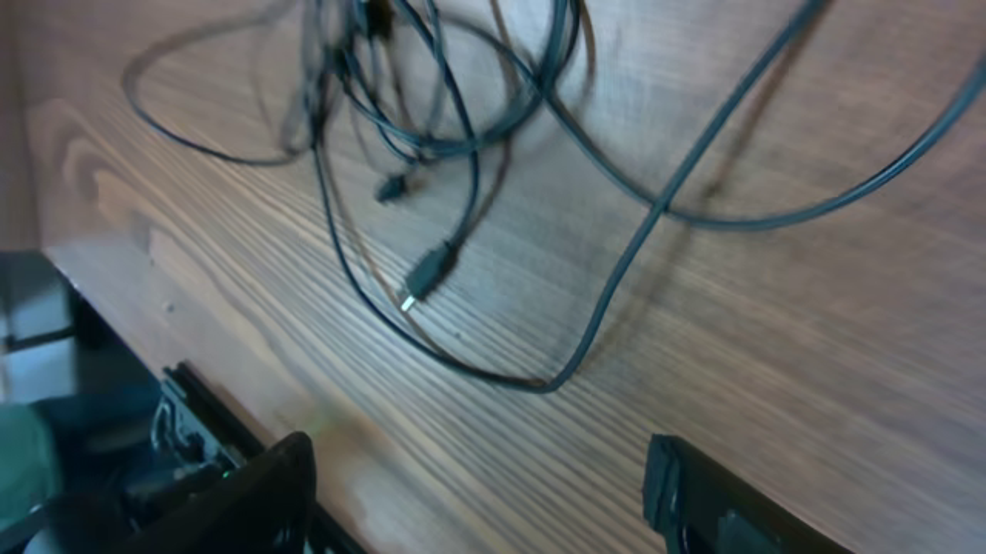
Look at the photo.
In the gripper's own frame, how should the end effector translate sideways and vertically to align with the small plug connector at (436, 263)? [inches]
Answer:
left 1 in, then down 1 in
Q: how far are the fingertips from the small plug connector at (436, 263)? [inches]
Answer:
roughly 7 in
